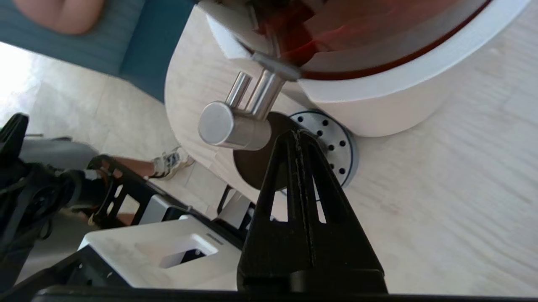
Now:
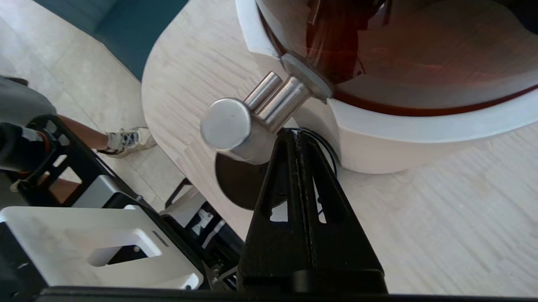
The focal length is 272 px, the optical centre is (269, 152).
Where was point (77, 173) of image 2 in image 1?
[135, 198]
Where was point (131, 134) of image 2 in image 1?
[172, 155]
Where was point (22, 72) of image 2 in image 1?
[73, 126]
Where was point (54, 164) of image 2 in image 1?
[115, 195]
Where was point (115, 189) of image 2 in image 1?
[167, 205]
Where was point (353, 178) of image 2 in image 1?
[372, 144]
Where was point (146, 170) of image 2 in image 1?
[193, 185]
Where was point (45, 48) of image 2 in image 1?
[85, 99]
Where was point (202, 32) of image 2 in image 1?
[204, 47]
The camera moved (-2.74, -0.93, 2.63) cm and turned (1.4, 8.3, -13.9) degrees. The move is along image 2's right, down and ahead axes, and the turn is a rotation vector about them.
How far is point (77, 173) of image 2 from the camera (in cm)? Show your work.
Same point in image 1: (135, 198)
Lens distortion: small
Without the rotation = (135, 198) rotated by (-1.4, -8.3, 13.9) degrees = (73, 167)
Parallax in y = 167 - 173 = -6 px, too small to triangulate
Estimated depth: about 51.9 cm
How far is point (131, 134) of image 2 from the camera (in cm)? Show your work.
Same point in image 1: (172, 155)
Lens distortion: small
Without the rotation = (172, 155) rotated by (-1.4, -8.3, 13.9) degrees = (127, 132)
Parallax in x = 127 - 131 = -4 px, too small to triangulate
Estimated depth: about 124.6 cm
